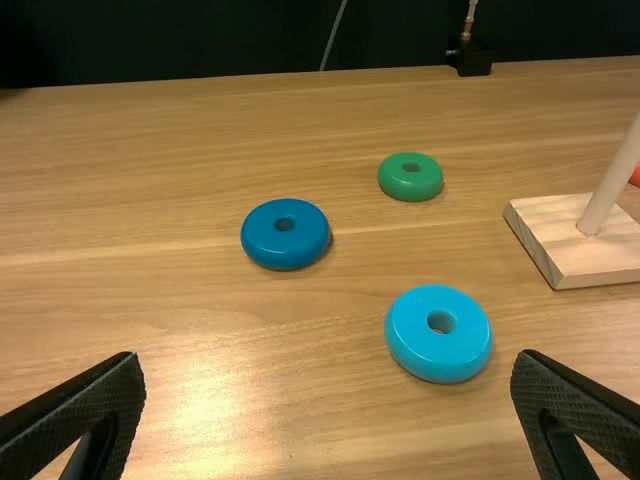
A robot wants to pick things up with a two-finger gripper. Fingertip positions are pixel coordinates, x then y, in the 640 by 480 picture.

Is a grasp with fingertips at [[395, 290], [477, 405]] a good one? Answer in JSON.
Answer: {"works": true}

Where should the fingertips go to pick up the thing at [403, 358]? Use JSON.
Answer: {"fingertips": [[370, 315], [507, 366]]}

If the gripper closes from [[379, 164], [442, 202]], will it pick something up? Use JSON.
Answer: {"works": true}

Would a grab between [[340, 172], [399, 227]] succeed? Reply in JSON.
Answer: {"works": false, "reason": "misses"}

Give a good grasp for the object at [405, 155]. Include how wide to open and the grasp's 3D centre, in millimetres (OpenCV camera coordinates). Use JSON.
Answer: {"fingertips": [[366, 176], [453, 187]], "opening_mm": 79, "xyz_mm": [78, -51, 356]}

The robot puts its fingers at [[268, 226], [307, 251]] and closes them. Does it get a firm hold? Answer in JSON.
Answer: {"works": false, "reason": "too_narrow"}

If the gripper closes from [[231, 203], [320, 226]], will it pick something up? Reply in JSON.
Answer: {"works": false, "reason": "finger_hits_object"}

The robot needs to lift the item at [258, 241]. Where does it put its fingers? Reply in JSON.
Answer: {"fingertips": [[228, 246], [342, 233]]}

